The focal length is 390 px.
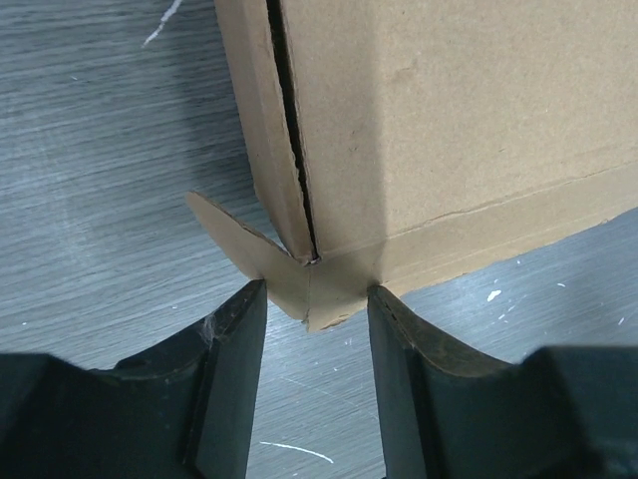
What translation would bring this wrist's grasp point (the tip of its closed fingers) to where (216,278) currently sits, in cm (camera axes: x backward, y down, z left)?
(-3.0, 0.0, 4.5)

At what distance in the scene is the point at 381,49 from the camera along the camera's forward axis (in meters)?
0.083

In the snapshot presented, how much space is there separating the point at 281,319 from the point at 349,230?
113 mm

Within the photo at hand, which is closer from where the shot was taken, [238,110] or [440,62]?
[440,62]

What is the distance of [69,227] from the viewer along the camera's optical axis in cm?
14.5

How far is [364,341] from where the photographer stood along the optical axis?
0.239 m

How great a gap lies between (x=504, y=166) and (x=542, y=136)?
14 millimetres

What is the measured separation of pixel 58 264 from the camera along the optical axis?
0.495 ft

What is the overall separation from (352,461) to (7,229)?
0.956 ft

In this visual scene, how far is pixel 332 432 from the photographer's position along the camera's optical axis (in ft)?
0.927

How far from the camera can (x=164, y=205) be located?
153 mm

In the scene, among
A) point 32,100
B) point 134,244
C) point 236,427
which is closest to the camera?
point 236,427

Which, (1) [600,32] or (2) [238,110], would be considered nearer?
(1) [600,32]

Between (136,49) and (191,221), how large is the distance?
0.065 meters

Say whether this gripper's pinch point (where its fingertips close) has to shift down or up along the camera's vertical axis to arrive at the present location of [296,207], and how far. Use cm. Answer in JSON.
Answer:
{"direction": "up", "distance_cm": 2.6}

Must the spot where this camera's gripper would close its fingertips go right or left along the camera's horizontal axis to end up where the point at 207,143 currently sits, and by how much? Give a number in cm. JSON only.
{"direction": "left", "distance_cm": 4.0}

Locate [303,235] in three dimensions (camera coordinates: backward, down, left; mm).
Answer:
(-105, -2, 4)

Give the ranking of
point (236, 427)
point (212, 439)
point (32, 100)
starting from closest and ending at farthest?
point (212, 439), point (236, 427), point (32, 100)

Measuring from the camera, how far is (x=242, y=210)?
0.165 meters

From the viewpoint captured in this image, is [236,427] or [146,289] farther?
[146,289]

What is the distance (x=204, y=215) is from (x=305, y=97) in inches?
3.32

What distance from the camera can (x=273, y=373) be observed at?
0.227 metres

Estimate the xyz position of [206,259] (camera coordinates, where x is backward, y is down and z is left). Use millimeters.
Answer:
(-172, 8, 50)

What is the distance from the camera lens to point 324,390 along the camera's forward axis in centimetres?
25.2

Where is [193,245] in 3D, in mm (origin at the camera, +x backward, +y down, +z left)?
(-166, 2, 54)

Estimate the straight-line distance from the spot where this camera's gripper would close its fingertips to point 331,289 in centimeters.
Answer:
2.3

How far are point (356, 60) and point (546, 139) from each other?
6.6cm
